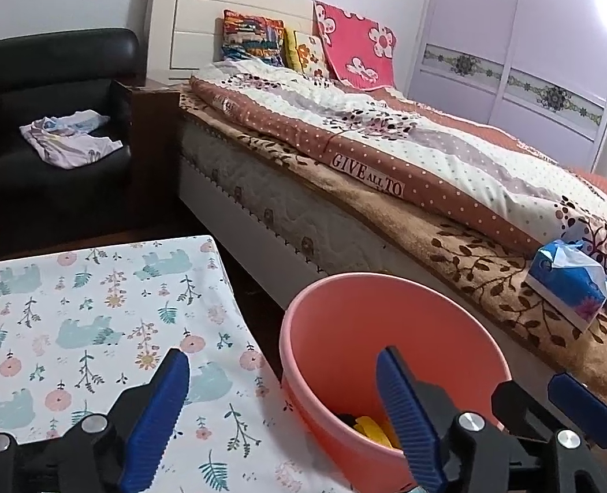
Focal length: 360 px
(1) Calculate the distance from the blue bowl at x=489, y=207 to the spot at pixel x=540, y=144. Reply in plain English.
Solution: This photo doesn't show any blue bowl.
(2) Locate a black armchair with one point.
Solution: x=57, y=120
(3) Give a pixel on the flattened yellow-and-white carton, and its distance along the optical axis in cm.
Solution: I can't find the flattened yellow-and-white carton in this picture.
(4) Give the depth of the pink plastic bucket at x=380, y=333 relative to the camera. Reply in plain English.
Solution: It's about 39.8 centimeters away.
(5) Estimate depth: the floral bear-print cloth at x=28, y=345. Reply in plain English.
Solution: Maybe 23.8 centimeters.
